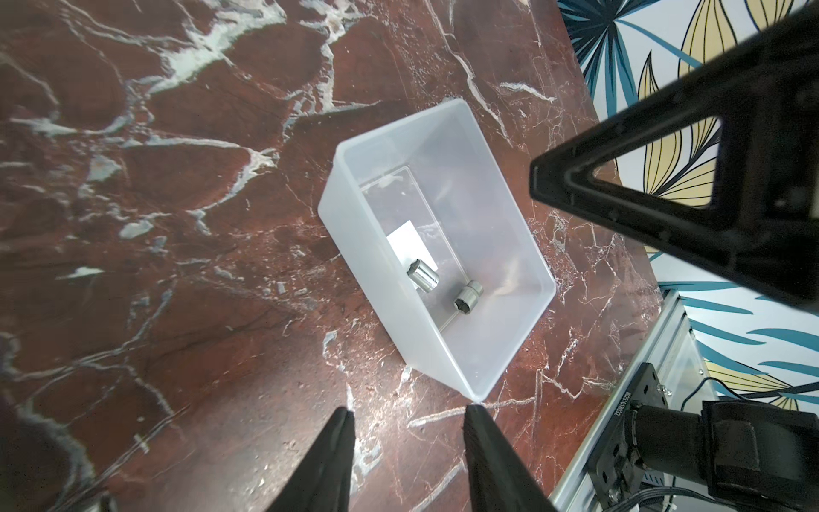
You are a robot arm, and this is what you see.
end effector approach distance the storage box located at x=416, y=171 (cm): 18.7
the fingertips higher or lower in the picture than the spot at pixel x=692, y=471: higher
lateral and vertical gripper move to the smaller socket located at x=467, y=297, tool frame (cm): 4.9 to the right, then 4.6 down
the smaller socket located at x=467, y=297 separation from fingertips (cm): 14.8
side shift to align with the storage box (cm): 0.7 to the right
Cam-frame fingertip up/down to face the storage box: up
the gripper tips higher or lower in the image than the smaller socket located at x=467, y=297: lower
